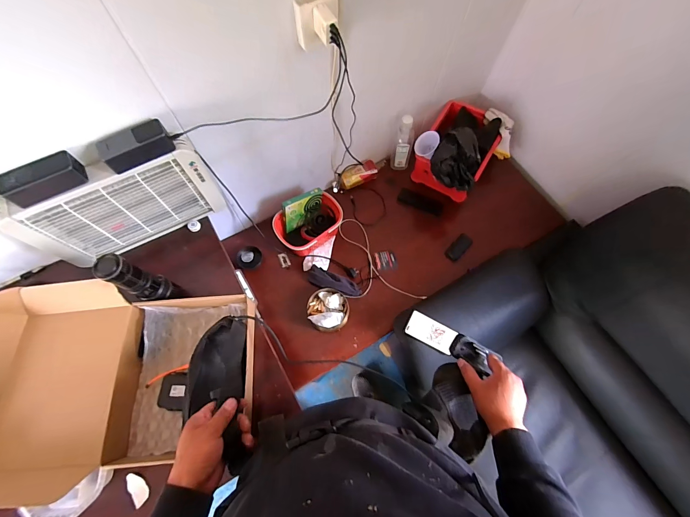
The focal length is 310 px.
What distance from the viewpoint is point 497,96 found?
45.94 inches

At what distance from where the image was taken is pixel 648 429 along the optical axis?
3.143 ft

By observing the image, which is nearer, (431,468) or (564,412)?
(431,468)

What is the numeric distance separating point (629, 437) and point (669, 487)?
0.175m

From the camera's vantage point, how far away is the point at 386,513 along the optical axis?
25.2 centimetres

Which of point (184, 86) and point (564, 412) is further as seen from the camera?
point (564, 412)

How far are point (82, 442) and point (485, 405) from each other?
2.899 ft

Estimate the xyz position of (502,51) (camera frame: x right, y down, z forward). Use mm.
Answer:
(540, -711, 1055)

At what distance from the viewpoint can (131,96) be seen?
1179 mm

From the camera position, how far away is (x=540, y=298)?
0.994 meters

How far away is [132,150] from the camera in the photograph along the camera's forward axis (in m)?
0.613

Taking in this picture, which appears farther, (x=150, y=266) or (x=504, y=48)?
(x=504, y=48)

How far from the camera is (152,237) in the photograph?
831 mm

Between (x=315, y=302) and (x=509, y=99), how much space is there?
106.0cm

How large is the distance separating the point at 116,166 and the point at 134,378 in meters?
0.459

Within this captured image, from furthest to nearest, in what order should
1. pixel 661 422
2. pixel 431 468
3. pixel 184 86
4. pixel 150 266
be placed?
pixel 661 422 > pixel 150 266 > pixel 184 86 > pixel 431 468

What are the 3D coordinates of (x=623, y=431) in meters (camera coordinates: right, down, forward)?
(0.920, 0.570, 1.017)

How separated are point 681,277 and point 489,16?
0.928 metres

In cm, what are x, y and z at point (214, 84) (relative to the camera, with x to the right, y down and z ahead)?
(-27.9, -37.2, 65.8)

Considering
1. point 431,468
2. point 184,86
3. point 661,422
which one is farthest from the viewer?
point 661,422

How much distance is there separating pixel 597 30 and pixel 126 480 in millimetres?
1655

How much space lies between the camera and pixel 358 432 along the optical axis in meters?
0.340

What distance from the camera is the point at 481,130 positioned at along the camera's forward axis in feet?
3.714
